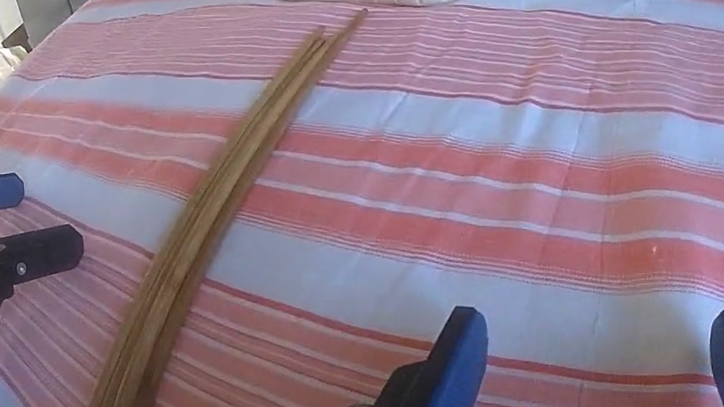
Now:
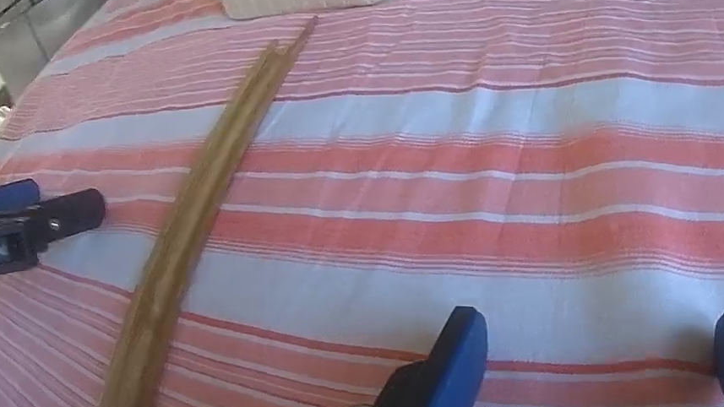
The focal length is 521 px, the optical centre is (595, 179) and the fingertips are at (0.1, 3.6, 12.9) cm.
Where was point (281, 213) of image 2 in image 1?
[321, 196]
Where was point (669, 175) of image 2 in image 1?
[707, 208]
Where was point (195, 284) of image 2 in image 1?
[223, 254]
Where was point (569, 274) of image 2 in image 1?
[610, 290]
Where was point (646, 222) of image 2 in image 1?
[685, 249]
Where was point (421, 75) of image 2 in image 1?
[472, 83]
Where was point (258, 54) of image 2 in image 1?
[303, 37]
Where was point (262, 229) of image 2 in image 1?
[300, 209]
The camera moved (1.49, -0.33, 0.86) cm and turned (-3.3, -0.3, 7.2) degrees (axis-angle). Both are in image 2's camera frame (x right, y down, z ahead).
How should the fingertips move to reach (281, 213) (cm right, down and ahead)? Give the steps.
In image 1: (321, 196)
Lens distortion: too large to triangulate
Depth by eye ~ 15.8 cm
Right of the camera ~ -11.0 cm
Down from the camera ~ 1.2 cm
Offset = (right, down, depth) - fingertips = (-11.0, 1.2, 15.8) - (0.1, 3.6, 12.9) = (-11.1, -2.4, 2.9) cm
Between the fingers? no
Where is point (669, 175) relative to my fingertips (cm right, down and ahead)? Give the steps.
In image 1: (707, 208)
Lens distortion: small
With the camera's turn undone = (707, 208) rotated by (3.3, 0.3, -7.2) degrees = (711, 164)
Parallax in x = 711 - 669 = 42 px
Pixels from centre = 711 - 595 = 116 px
Depth = (focal length * move right - pixels from centre * move ahead) / parallax = (521 * 1.49 - 116 * 0.86) / 42 = (776.29 - 99.76) / 42 = 676.53 / 42 = 16.1 cm
Right of the camera = (x - centre x) * depth / focal length = (669 - 595) * 16.1 / 521 = 2.3 cm
Down from the camera = (y - centre y) * depth / focal length = (175 - 179) * 16.1 / 521 = -0.1 cm
Offset = (right, down, depth) - fingertips = (2.3, -0.1, 16.1) - (0.1, 3.6, 12.9) = (2.2, -3.7, 3.2) cm
Between the fingers? no
